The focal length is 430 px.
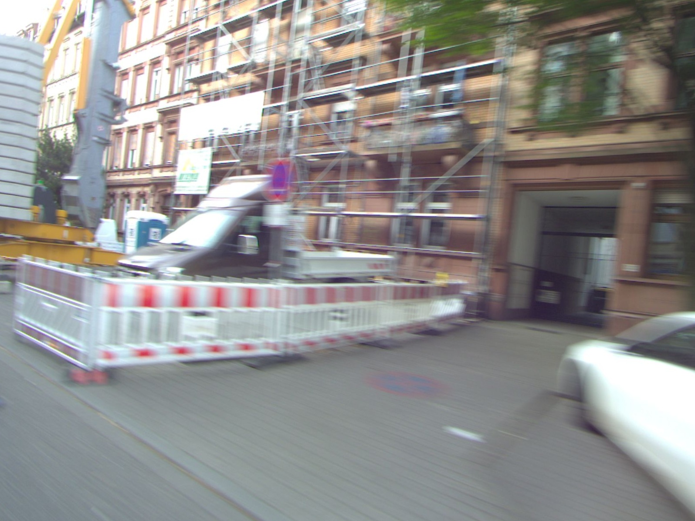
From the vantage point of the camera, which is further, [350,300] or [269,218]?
[350,300]

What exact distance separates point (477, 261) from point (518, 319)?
10.6ft

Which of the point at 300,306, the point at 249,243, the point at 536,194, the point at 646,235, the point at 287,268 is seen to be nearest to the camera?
the point at 300,306

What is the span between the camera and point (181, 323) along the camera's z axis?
836cm

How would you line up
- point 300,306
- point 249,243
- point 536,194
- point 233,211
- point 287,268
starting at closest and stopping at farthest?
point 300,306
point 249,243
point 233,211
point 287,268
point 536,194

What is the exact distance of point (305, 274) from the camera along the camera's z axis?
29.1ft

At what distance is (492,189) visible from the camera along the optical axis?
1221 cm

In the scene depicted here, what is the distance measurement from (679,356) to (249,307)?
14.9 ft

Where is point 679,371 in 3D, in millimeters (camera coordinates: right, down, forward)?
(2397, 768, 2954)

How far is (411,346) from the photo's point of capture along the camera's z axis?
773 cm

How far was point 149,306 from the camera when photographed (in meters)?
4.93

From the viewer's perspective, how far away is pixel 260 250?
8.02 metres

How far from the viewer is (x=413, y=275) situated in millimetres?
13516

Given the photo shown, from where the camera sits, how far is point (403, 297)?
26.4 ft

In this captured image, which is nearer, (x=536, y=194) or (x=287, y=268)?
(x=287, y=268)

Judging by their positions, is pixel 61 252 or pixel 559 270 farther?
pixel 559 270

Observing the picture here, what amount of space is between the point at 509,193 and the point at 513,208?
0.42 m

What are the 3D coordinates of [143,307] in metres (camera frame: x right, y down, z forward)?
(-2.27, 0.51, 4.91)

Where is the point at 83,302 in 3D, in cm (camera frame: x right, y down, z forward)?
(-274, 42, 462)

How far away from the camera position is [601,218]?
49.5 ft

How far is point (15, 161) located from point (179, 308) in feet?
27.5

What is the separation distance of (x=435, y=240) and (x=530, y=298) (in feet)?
19.8

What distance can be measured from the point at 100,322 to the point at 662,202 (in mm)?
12218
